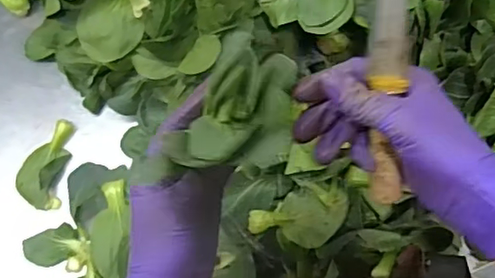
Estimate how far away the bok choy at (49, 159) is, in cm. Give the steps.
Endpoints: (61, 119), (40, 209)
Physical size ≈ 10.4 cm
Size in pixels = √((61 - 40)² + (209 - 119)²) = 92 px
Focal length ≈ 540 px
Depth = focal length × physical size / size in pixels = 540 × 10.4 / 92 = 61.0 cm
